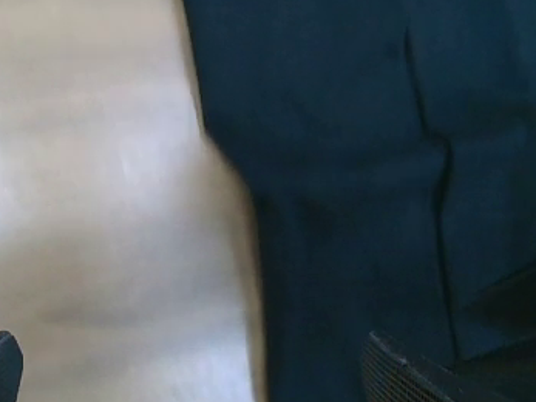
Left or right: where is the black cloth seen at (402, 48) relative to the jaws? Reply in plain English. Relative to my fingers, the black cloth seen at (402, 48) is on my right.
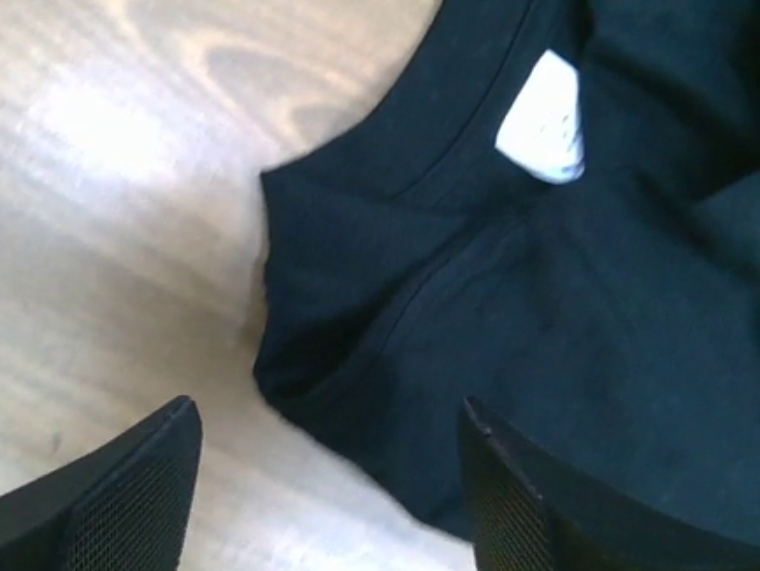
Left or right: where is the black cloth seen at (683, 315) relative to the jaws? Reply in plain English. Relative to my fingers, the black cloth seen at (683, 315) is on my right.
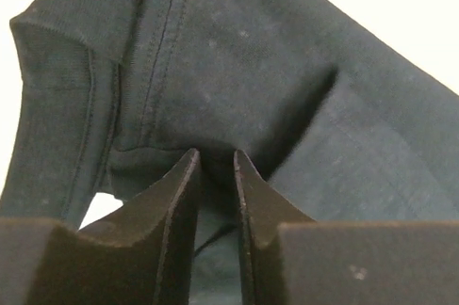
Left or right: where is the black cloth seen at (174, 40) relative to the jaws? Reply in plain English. Relative to my fingers, the black cloth seen at (174, 40) is on my left.
